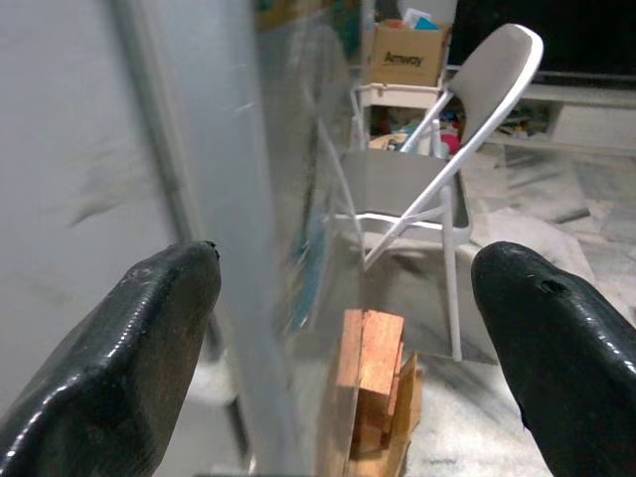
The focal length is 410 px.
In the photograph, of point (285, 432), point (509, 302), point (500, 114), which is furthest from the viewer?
point (500, 114)

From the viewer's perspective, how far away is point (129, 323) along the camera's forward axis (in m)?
0.06

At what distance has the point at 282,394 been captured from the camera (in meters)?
0.23

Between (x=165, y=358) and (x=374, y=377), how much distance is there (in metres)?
0.72

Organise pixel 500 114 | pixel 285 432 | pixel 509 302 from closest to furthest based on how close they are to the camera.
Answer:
pixel 509 302 → pixel 285 432 → pixel 500 114

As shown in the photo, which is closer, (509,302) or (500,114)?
(509,302)

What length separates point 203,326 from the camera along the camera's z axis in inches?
3.67

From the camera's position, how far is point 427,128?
42.72 inches

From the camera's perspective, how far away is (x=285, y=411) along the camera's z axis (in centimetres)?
24.0

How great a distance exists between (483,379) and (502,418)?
92 mm

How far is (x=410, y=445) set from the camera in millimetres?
815

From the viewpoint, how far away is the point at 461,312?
42.27 inches

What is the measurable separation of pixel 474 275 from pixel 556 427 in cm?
4.1

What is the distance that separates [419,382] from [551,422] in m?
0.92

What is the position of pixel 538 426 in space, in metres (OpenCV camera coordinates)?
(0.040, 0.035, 0.075)

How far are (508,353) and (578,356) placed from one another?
0.02 m

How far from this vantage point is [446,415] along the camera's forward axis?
0.86 meters

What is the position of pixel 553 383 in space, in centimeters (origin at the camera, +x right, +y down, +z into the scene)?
(4.0, 2.5, 7.0)

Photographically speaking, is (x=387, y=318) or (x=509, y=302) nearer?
(x=509, y=302)

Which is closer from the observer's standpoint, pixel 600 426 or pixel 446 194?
pixel 600 426

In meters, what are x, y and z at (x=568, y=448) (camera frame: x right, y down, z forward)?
(0.041, 0.035, 0.066)

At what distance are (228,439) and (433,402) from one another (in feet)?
2.41

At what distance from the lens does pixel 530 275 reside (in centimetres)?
7.9
